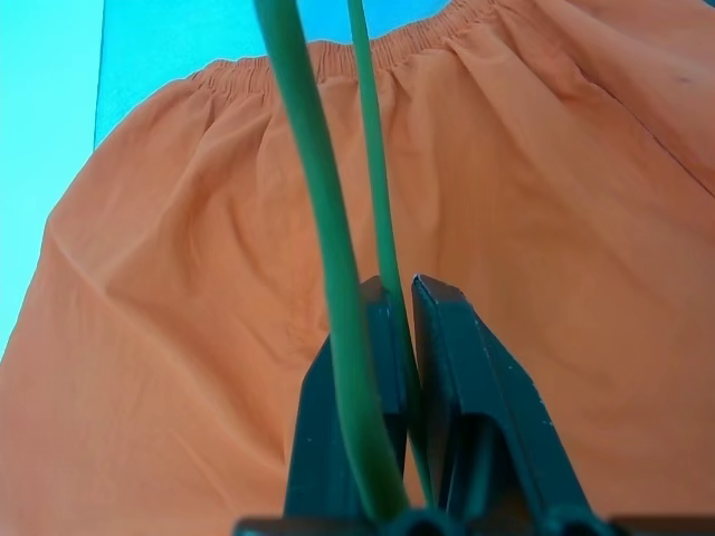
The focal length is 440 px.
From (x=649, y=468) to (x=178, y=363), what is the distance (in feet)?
0.76

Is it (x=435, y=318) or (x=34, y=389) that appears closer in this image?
(x=435, y=318)

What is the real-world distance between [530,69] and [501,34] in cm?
2.6

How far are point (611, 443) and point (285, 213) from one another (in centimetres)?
18.9

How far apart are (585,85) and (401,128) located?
0.290 ft

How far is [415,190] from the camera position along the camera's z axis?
22.5 centimetres

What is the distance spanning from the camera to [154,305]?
263 millimetres

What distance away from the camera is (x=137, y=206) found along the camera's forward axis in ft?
0.91

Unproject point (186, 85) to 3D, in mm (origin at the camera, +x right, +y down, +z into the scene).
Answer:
(-112, -117, 288)

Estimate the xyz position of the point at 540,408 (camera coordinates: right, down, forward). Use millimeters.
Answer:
(26, 21, 63)

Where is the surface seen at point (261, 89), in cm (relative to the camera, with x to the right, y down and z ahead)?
(-6.0, -10.9, 27.5)

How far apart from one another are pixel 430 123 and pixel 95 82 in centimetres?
32.6

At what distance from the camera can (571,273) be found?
19.5 centimetres

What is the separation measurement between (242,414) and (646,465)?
185mm

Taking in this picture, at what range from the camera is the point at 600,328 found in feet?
0.62

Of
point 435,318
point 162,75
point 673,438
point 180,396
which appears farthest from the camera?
point 162,75

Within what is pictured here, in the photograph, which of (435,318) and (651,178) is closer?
(435,318)

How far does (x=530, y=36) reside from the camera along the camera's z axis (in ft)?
0.71

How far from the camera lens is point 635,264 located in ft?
0.61

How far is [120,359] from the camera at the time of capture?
0.26m

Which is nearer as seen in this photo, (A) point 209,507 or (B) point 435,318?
(B) point 435,318

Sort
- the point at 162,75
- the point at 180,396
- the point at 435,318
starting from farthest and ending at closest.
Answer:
the point at 162,75, the point at 180,396, the point at 435,318

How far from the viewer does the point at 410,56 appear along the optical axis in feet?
0.79
